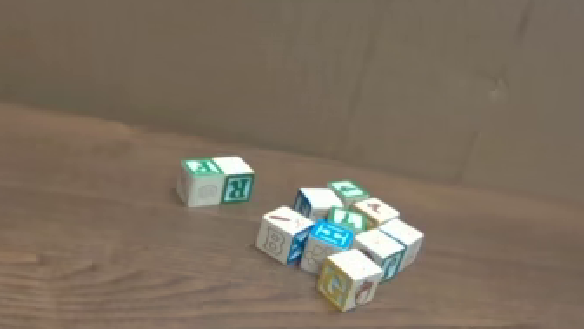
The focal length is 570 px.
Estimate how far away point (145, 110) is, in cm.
61.9
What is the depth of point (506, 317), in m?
0.440
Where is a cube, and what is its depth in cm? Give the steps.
Pixel: (350, 277)
Edge pixels: (328, 299), (369, 259)
Apparent size = √((369 - 328)² + (299 - 259)²) = 57 px
Physical size ≈ 4.1 cm
Depth = focal length × physical size / apparent size = 570 × 4.1 / 57 = 41.0 cm
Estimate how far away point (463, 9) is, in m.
0.564
